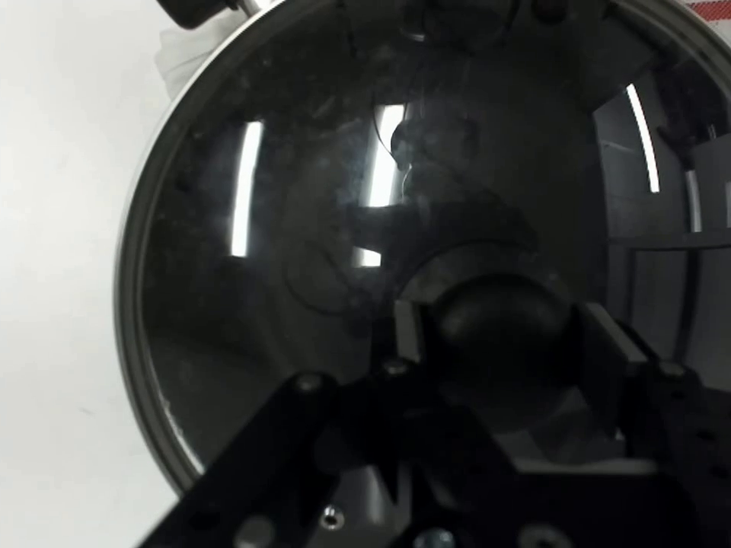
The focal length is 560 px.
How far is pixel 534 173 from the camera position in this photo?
0.205 m

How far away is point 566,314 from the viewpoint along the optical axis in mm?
154

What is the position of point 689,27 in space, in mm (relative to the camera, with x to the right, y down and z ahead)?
(111, -85, 187)

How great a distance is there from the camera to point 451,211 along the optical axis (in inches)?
8.13

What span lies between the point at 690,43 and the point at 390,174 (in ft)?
0.370

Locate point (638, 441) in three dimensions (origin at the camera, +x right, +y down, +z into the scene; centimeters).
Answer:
(6.1, 3.8, 12.3)

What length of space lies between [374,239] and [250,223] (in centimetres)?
4.7

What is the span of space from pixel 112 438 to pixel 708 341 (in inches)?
13.03

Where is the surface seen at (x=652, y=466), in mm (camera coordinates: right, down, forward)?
(51, 34, 97)

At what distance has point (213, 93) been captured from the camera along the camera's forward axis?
0.665 ft

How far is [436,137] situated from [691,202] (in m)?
0.098

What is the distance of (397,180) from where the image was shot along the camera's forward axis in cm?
20.7

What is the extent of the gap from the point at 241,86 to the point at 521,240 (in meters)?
0.117

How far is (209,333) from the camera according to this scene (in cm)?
22.0

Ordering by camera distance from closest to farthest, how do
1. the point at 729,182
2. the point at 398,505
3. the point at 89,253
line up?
1. the point at 398,505
2. the point at 729,182
3. the point at 89,253

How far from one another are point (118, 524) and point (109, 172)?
22.2cm

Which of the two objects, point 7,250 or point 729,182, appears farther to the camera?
point 7,250

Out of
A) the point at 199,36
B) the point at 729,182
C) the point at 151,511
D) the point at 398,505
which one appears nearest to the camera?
the point at 398,505

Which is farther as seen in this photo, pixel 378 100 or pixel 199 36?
pixel 199 36

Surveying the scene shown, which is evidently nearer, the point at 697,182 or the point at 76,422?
the point at 697,182

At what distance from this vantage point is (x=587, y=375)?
15.8 centimetres

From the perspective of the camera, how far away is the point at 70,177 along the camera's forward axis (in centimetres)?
32.7

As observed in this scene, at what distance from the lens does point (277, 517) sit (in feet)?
0.292
